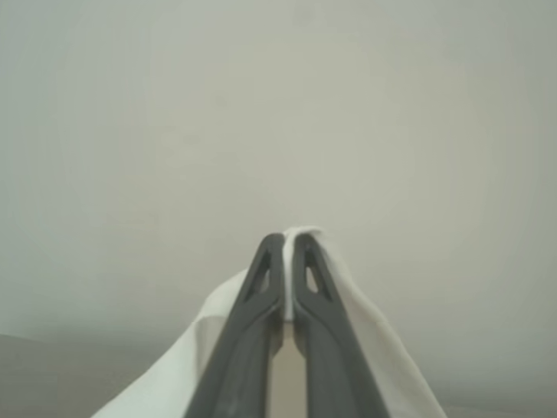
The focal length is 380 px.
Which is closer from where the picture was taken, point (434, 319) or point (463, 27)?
point (463, 27)

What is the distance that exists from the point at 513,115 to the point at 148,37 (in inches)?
15.65

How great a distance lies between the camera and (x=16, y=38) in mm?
470

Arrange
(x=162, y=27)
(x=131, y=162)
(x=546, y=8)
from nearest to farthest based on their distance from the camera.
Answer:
(x=546, y=8), (x=162, y=27), (x=131, y=162)

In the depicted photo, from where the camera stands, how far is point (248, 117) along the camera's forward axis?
42.0cm

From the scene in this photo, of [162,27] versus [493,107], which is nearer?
[493,107]

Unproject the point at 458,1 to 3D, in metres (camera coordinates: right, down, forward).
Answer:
(0.171, -0.197, 0.341)

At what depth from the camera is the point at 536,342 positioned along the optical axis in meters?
0.398

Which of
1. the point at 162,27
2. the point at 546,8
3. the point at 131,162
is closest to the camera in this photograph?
the point at 546,8

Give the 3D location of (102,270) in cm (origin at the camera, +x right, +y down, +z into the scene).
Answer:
(-25.1, 8.8, 55.2)

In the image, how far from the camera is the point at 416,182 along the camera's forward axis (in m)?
0.383

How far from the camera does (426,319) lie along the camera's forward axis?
1.421ft

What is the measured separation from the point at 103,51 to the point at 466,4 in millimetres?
399

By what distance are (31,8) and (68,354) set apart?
401 mm

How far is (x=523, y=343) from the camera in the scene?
0.402 meters

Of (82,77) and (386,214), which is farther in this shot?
(82,77)

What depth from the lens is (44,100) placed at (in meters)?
0.490

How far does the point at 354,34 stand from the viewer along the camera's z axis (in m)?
0.373

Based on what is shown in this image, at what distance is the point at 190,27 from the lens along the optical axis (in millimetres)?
413

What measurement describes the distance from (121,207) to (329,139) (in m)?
0.288

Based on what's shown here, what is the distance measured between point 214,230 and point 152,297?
0.158 metres

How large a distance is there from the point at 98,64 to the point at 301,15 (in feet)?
0.820

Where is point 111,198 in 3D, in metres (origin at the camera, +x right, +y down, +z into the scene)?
(-0.217, -0.014, 0.502)
